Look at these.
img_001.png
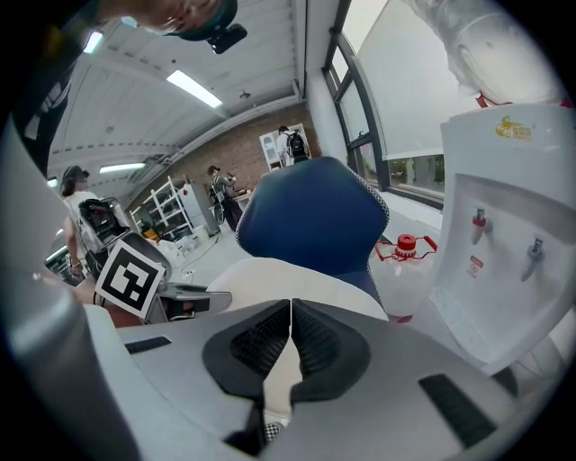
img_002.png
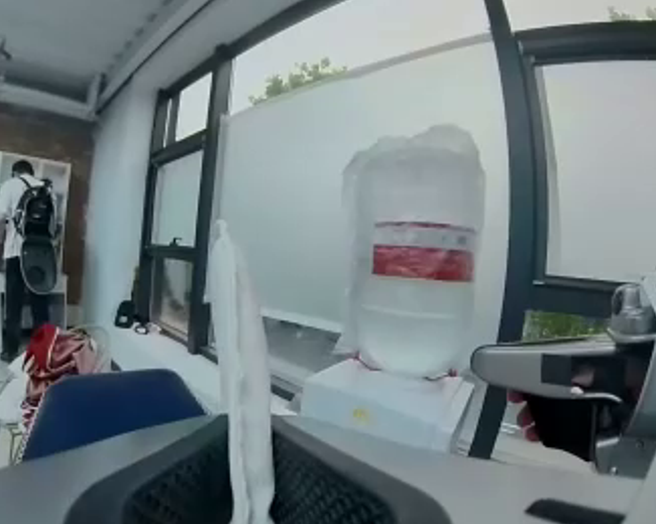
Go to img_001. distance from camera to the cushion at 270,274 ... 9.3 in
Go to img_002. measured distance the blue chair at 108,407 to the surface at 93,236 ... 113.2 in
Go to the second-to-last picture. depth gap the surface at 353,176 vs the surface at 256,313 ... 10.9 in
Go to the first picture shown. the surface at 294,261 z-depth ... 18.5 in
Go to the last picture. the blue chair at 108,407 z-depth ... 18.1 in
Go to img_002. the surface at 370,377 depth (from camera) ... 25.1 in
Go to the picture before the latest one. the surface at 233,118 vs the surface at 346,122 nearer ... The surface at 346,122
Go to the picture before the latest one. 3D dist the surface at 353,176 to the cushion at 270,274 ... 13.4 in
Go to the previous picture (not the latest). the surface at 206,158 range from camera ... 120.8 in
